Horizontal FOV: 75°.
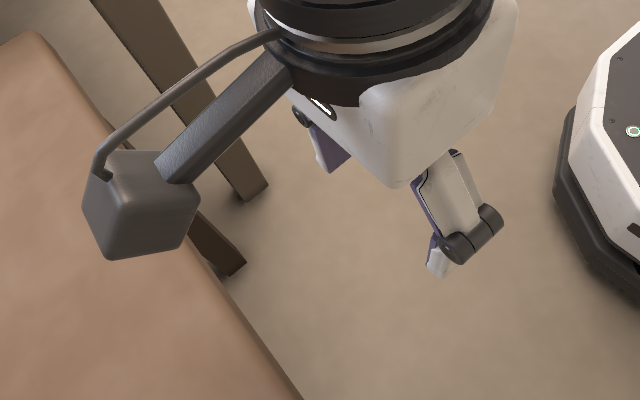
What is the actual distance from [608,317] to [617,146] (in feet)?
1.056

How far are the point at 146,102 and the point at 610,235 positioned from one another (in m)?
1.147

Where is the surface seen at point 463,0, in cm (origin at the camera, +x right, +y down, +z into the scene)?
(3.5, -4.8, 10.1)

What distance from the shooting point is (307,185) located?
97.6 cm

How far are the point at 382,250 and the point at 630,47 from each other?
21.69 inches

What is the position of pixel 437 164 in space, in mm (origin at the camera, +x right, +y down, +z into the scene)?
(44, -13, 156)

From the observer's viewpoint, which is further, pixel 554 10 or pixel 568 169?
pixel 554 10

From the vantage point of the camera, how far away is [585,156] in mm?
667

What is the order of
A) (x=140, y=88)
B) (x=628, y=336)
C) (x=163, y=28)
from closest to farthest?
(x=163, y=28) < (x=628, y=336) < (x=140, y=88)

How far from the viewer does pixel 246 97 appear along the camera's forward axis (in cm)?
11.7

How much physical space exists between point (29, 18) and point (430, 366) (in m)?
1.740

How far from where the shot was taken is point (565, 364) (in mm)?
719

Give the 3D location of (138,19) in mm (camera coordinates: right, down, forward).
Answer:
(-238, -237, 549)

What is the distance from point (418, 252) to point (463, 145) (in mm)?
278

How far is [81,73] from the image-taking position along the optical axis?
4.306ft

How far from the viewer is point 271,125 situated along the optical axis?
1077 millimetres

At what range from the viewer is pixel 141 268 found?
0.267 meters

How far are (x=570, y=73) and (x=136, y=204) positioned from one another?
112.3 centimetres

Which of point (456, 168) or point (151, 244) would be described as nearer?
point (151, 244)

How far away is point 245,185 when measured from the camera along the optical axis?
3.057 feet

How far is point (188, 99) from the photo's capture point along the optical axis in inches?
26.87

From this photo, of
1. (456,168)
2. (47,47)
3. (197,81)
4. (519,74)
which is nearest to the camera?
(197,81)

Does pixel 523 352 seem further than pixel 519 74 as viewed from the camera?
No
